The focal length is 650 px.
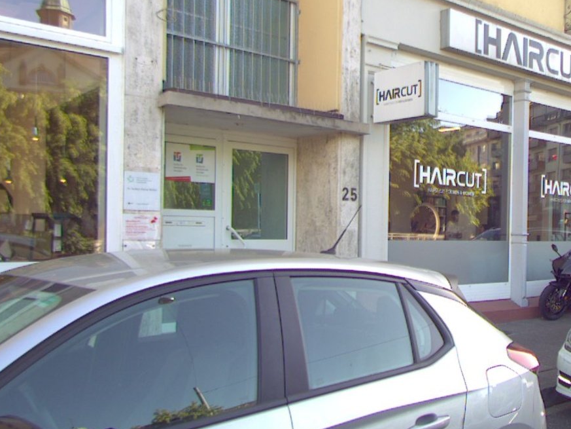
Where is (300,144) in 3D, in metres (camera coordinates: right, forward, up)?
(0.21, 8.38, 0.86)

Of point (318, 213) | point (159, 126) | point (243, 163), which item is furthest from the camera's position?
point (243, 163)

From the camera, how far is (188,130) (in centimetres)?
764

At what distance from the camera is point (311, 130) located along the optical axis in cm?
804

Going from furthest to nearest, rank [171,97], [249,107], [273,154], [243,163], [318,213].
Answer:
1. [243,163]
2. [273,154]
3. [318,213]
4. [249,107]
5. [171,97]

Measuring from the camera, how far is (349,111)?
25.4ft

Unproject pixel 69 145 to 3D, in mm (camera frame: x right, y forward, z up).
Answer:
(-2455, 7928, 753)

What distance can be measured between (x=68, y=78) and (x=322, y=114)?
3.07m

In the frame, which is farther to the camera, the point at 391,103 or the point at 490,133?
the point at 490,133

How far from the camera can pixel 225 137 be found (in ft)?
25.8

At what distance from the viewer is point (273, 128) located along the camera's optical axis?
7911mm

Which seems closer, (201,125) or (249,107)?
(249,107)

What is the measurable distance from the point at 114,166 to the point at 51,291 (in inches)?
177

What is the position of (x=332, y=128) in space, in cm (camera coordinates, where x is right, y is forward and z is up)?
(58, 781, 99)

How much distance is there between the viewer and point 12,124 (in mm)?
10400

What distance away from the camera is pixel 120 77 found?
6.38 m

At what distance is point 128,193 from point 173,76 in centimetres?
176

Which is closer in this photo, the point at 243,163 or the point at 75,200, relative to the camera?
the point at 75,200

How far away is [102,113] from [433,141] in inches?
424

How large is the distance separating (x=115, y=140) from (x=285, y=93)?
2781mm

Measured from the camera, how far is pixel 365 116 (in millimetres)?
7973

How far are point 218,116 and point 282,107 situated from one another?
0.73 metres

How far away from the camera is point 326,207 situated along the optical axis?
7917 millimetres
